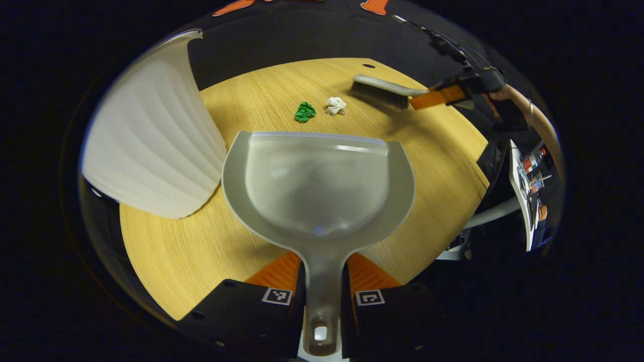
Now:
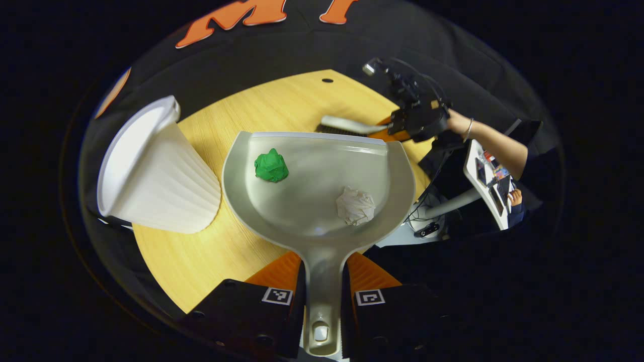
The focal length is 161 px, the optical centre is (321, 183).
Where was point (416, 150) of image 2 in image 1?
[470, 146]
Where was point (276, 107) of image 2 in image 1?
[314, 79]
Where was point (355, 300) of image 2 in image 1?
on the gripper
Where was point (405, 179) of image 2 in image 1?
moved
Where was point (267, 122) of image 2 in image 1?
[303, 90]
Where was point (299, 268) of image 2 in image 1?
on the gripper
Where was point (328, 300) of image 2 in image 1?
on the gripper
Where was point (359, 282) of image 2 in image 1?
on the gripper
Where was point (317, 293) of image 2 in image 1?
on the gripper
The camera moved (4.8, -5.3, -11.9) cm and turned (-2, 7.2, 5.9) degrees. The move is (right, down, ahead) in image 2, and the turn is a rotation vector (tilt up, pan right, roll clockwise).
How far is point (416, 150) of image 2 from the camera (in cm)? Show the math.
Match in image 1: (470, 146)
Lens distortion: too large to triangulate
Estimated depth ≈ 46.9 cm
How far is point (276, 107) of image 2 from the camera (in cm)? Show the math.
Match in image 1: (314, 79)
Lens distortion: too large to triangulate
Estimated depth ≈ 46.2 cm
